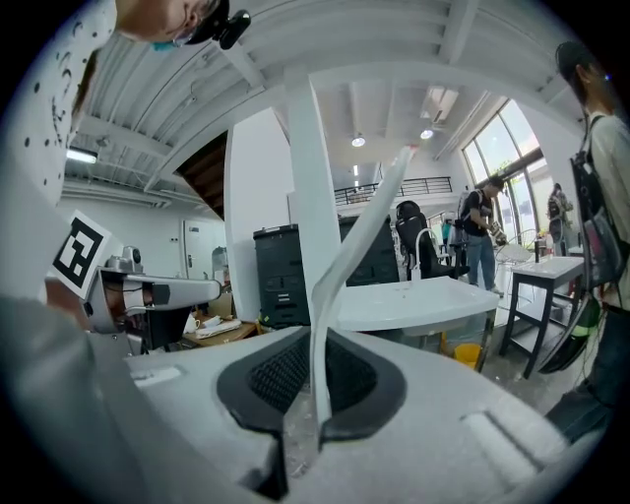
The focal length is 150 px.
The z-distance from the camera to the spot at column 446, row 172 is 470.6 centimetres.
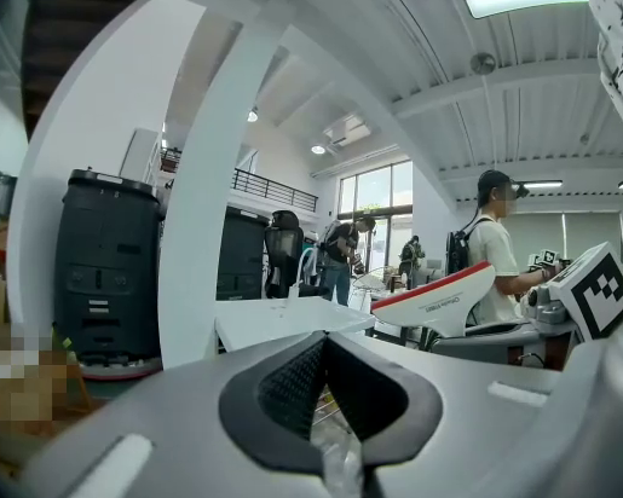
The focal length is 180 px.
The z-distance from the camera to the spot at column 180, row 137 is 441.4 centimetres.
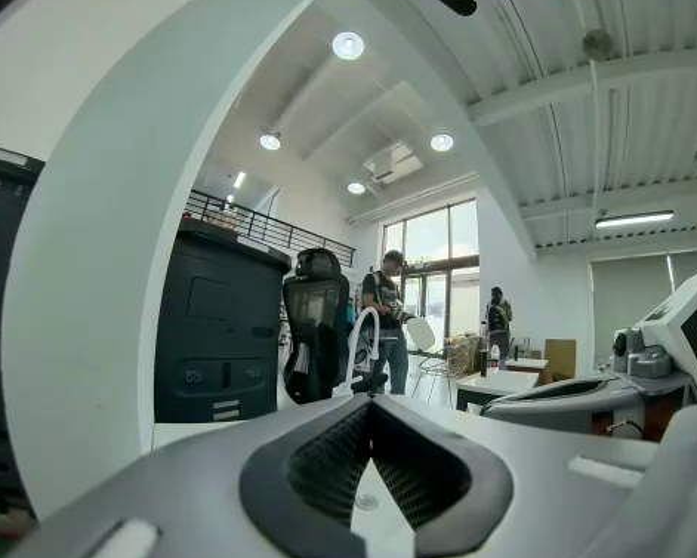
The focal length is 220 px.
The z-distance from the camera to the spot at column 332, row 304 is 109.6 centimetres.
